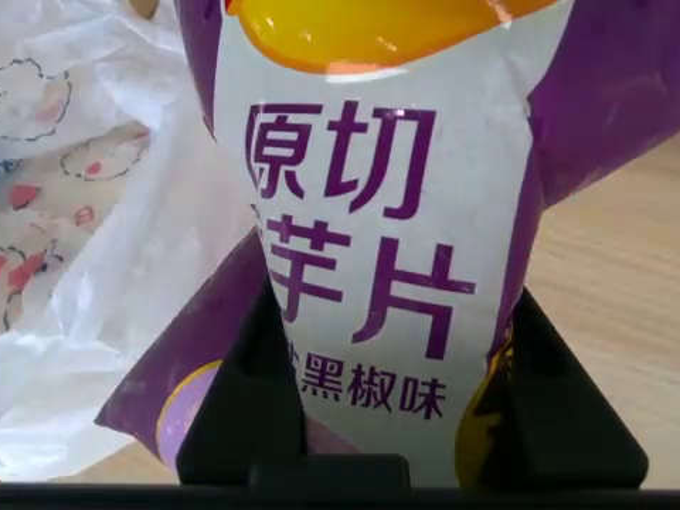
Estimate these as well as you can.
Query: Range to the spot at 609,233?
Result: around 29.2 cm
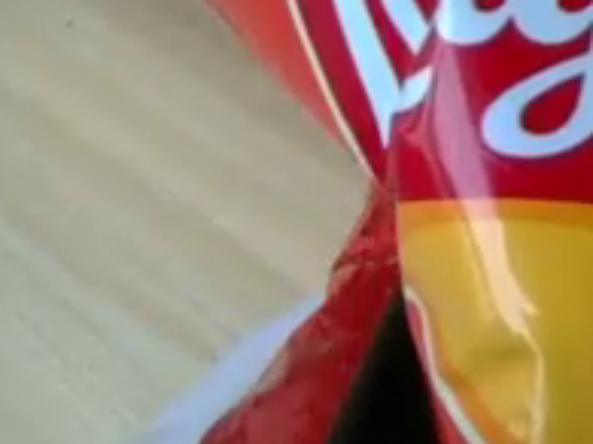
Query: Range to the spot at 138,180?
Result: around 51.5 cm
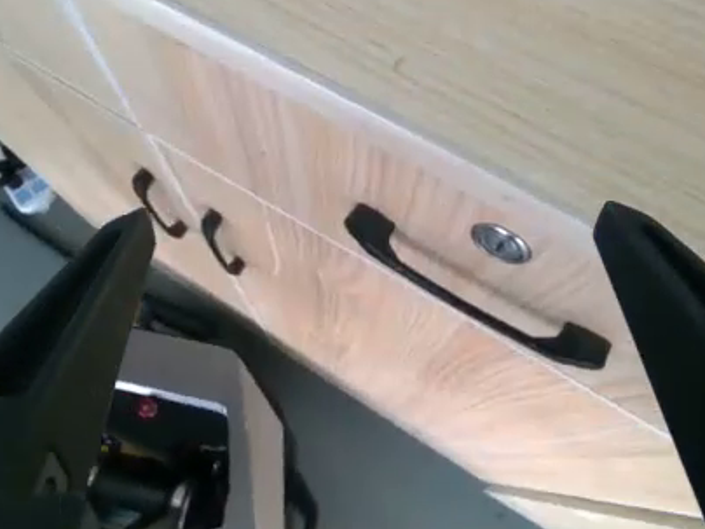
Query: Range to the spot at 178,224?
Result: around 57.5 cm
